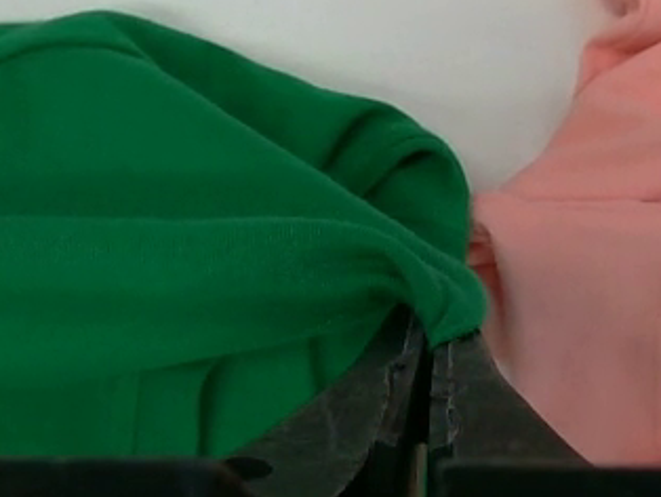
I want to know how far the spot at pixel 388,409 is from the camera. [centimeters] Format: JSON
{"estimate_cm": 9.3}
Tell me the distance between the camera and the spot at pixel 611,150. [centimeters] Format: JSON
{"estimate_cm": 26.8}
Measure how much further back the spot at pixel 579,36 is relative to the spot at pixel 57,175. [centimeters] Format: JSON
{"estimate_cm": 7.5}
From the camera, how far is the spot at pixel 190,426, in centimeters? Format: JSON
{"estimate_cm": 23.0}
The spot at pixel 47,30 is less than 10 cm from camera, true? Format: JSON
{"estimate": false}
